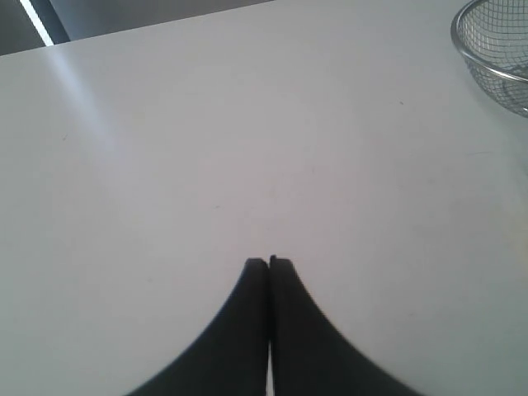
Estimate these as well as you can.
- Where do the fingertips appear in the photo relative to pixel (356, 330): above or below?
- above
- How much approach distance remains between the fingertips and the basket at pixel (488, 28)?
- 32.0 cm
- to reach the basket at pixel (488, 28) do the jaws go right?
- yep
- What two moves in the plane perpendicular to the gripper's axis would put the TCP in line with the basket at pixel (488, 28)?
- right by 21.5 cm / up by 6.9 cm
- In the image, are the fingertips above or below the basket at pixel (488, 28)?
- below
